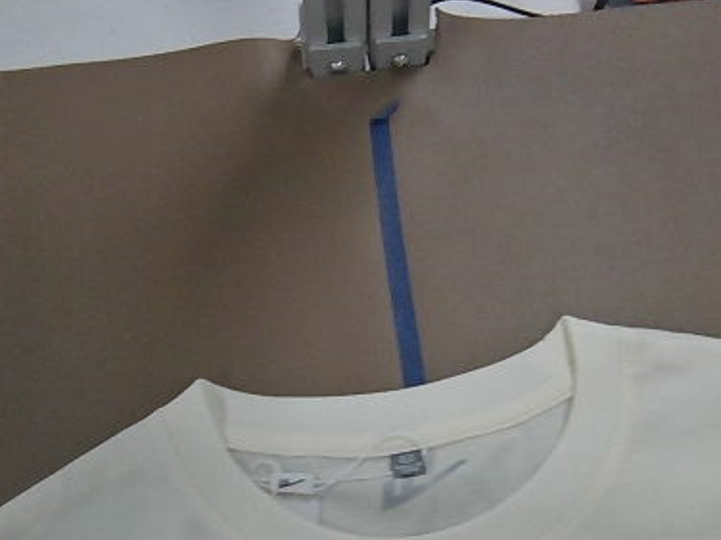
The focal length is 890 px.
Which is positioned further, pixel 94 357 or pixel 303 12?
pixel 303 12

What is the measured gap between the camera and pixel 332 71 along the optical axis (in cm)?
45.6

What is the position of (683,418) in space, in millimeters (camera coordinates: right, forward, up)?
(131, 363, -60)

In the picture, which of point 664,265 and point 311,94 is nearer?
point 664,265

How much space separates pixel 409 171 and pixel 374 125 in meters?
0.03

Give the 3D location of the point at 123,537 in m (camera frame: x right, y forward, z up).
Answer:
(-0.093, 0.341, -0.105)

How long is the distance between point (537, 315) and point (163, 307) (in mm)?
165

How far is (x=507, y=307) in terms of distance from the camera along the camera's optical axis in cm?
39.0

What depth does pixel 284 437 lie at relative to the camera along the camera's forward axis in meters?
0.36

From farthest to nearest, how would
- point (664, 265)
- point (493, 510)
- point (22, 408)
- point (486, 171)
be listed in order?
point (486, 171) → point (664, 265) → point (22, 408) → point (493, 510)

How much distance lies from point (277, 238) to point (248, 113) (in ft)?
0.24

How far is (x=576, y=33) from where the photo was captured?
18.38 inches

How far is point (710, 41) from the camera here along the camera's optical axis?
0.46m

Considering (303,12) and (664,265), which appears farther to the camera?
(303,12)

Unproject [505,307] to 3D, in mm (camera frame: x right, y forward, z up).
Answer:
(63, 390, -16)

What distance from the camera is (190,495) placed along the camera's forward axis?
0.35m

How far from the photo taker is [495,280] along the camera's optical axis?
1.301ft

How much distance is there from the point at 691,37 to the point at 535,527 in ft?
0.88

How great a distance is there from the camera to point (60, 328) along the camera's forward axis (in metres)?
0.39

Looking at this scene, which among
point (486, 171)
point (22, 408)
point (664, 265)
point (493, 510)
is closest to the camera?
point (493, 510)

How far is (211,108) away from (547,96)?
0.549 feet

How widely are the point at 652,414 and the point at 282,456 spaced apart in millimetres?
151

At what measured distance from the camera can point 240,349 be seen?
0.38 m
